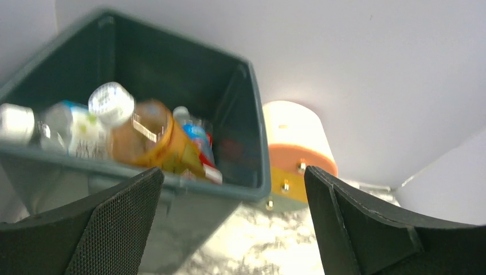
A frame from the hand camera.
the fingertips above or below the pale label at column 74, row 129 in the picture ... below
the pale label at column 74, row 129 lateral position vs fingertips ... left: 5.7 inches
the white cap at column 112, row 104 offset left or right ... left: 3.8 inches
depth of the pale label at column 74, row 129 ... 8.7 inches
